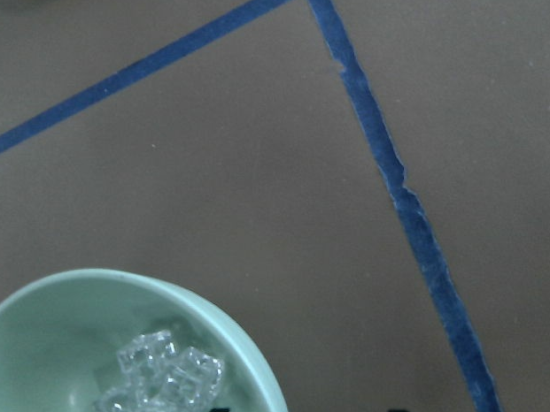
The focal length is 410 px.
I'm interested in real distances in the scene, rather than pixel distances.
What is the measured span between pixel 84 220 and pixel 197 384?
0.320ft

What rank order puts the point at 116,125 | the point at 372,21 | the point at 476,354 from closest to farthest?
1. the point at 476,354
2. the point at 372,21
3. the point at 116,125

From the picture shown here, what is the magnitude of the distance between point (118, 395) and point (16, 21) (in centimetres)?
20.8

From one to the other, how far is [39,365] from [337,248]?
0.441ft

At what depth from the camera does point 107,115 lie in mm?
207

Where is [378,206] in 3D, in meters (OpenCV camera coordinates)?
(0.043, 0.000, 0.168)

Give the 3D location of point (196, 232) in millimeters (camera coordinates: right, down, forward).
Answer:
(-36, 12, 189)

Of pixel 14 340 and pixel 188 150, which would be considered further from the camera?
pixel 188 150

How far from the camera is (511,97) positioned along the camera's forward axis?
15.9 cm

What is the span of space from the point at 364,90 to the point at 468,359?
0.114 metres

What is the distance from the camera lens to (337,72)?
177mm

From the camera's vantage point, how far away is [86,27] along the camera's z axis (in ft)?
0.705

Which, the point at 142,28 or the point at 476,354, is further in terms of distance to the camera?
the point at 142,28

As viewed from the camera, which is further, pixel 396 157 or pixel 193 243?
pixel 193 243

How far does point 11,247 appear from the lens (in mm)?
215

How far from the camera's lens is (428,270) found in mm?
161

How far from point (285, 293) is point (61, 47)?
6.92 inches

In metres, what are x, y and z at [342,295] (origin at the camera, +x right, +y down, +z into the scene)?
(0.028, 0.037, 0.169)

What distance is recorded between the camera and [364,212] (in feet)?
0.556

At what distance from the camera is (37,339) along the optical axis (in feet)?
0.533

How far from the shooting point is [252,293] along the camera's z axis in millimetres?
179

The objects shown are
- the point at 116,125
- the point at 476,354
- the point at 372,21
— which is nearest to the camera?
the point at 476,354

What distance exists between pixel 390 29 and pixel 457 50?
29 millimetres
